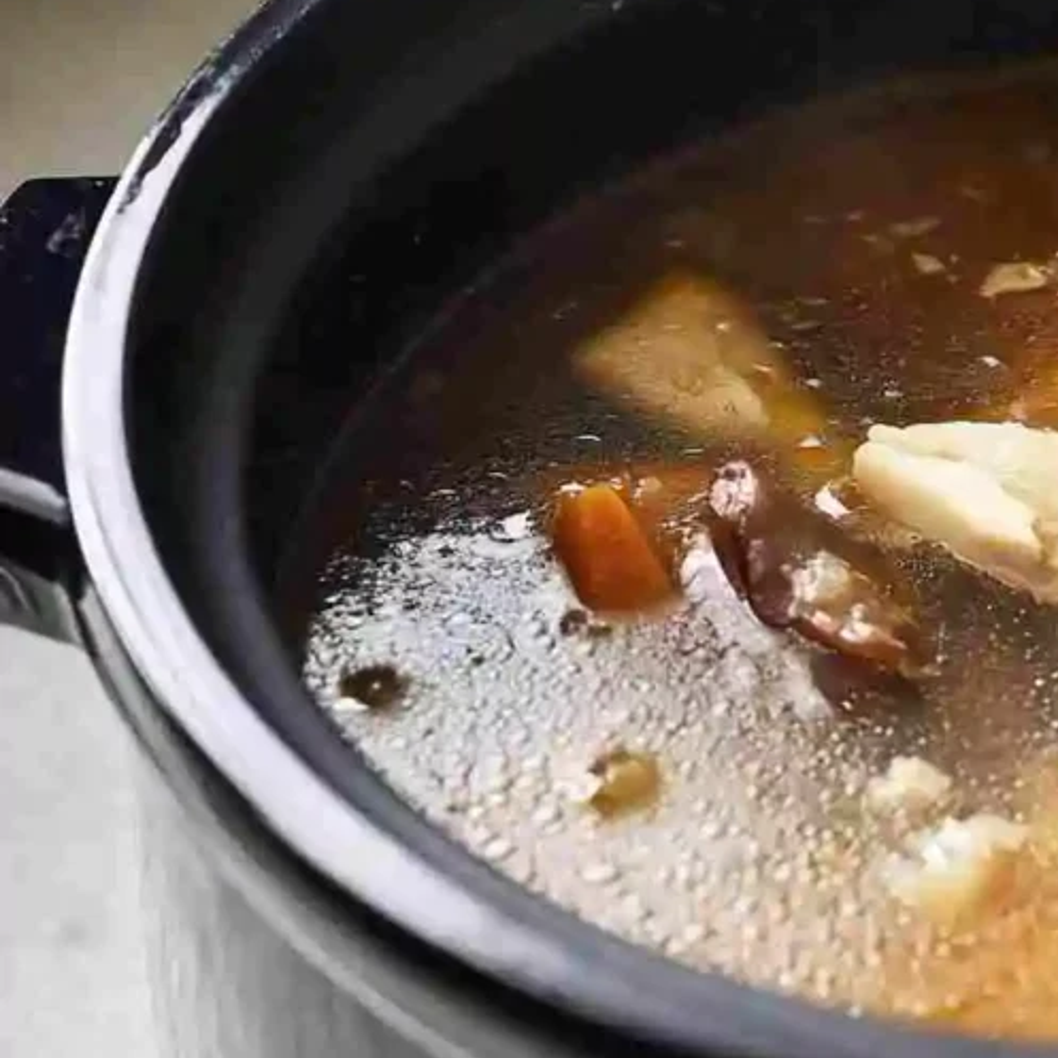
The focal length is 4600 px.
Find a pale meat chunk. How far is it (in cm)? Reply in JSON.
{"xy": [1007, 501], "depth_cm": 64.0}
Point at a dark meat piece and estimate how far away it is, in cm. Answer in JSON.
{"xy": [809, 573], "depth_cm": 62.6}
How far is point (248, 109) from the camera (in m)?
0.62
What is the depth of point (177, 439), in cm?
58.1
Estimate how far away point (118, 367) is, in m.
0.57
